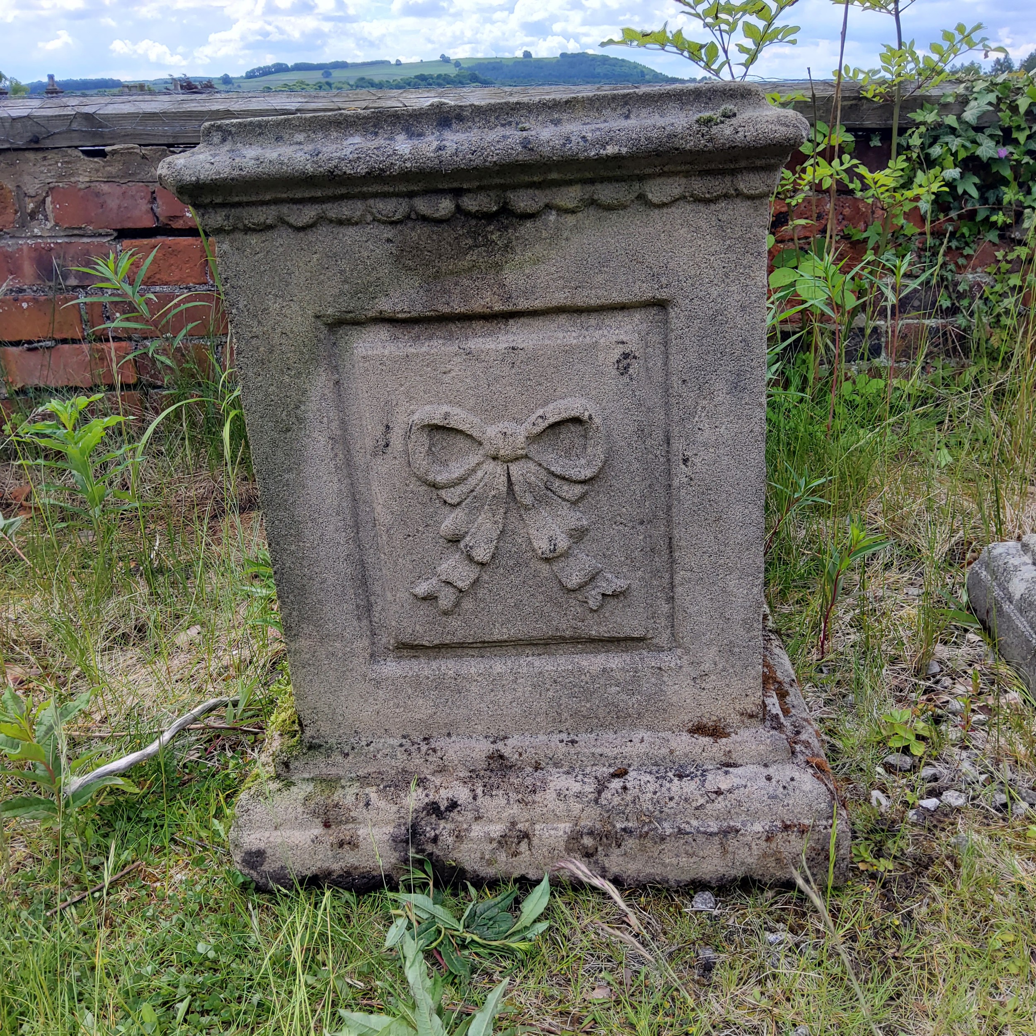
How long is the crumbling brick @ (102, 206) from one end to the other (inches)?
7.9 inches.
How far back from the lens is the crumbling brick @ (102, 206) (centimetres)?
253.9 centimetres.
